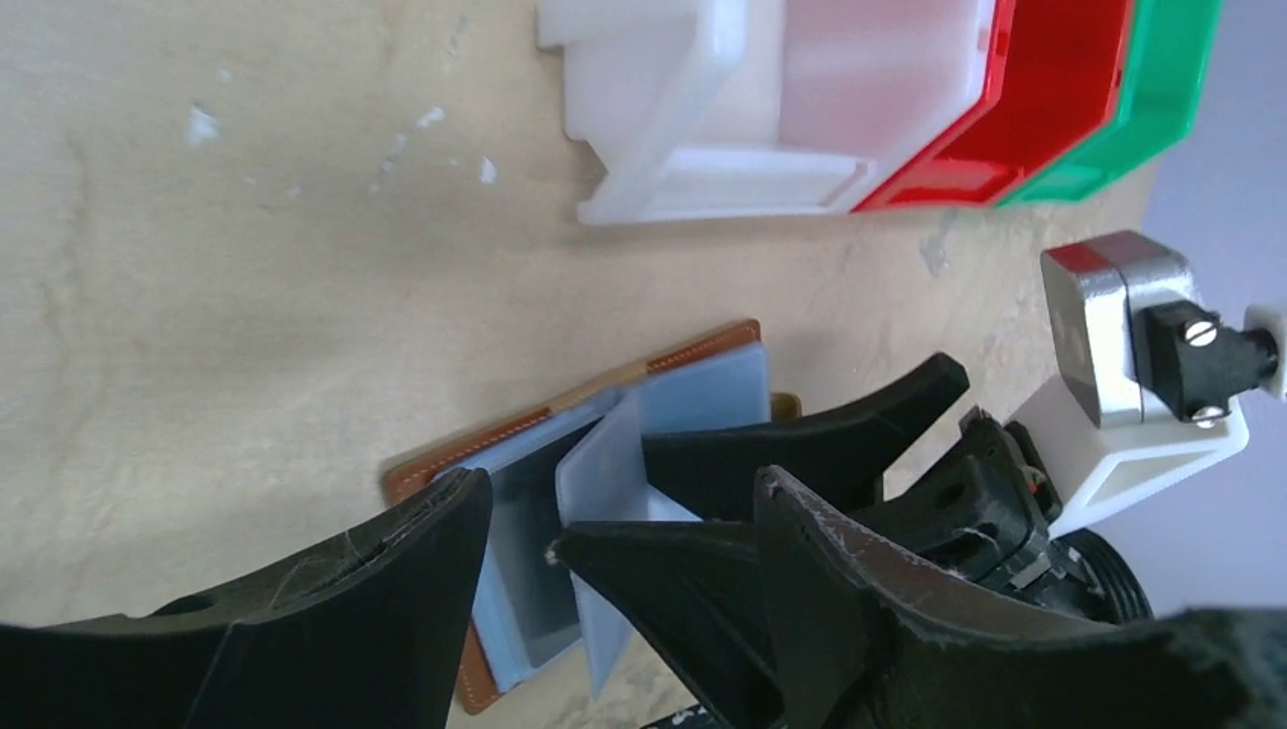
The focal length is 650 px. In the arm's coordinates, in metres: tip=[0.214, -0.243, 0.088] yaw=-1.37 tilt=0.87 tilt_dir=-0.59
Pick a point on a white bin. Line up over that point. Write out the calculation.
White bin: at (758, 105)
Spot straight below the gripper: (466, 398)
Gap right in the image ≈ 0.124 m
Gap up in the image ≈ 0.096 m
Image right, in the arm's axes = (cos(yaw), sin(yaw)) = (cos(-1.37), sin(-1.37)) = (0.199, -0.980)
Image up, in the arm's axes = (-sin(yaw), cos(yaw)) = (0.980, 0.199)
Move = gap right · image right + gap up · image up = 0.124 · (0.199, -0.980) + 0.096 · (0.980, 0.199) = (0.119, -0.102) m
Goal = tip + move = (0.214, -0.243) + (0.119, -0.102) = (0.333, -0.345) m
Distance to move = √(0.119² + (-0.102)²) = 0.157 m
Lined up already (within 0.02 m)? 0.157 ≥ 0.02, so no
